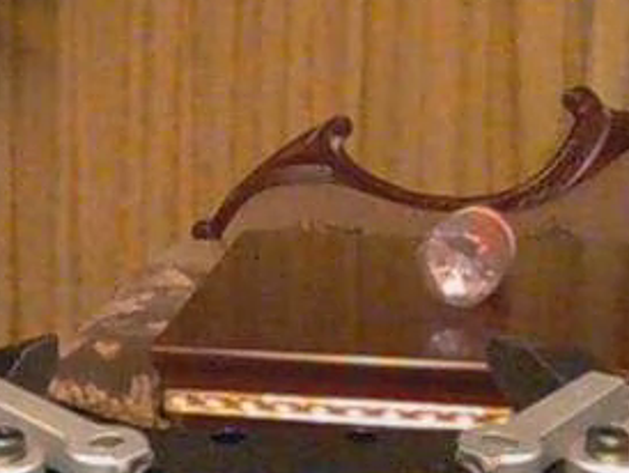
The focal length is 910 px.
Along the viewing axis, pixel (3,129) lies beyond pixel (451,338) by 2.05 m.
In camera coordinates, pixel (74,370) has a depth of 1.26 m.
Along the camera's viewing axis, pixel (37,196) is 2.71 m out.
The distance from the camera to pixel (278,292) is 0.72 m.
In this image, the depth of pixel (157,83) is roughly 2.66 m.
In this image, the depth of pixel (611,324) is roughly 0.66 m.
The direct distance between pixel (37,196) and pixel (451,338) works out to 2.30 m.
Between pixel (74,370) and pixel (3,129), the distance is 1.62 m.
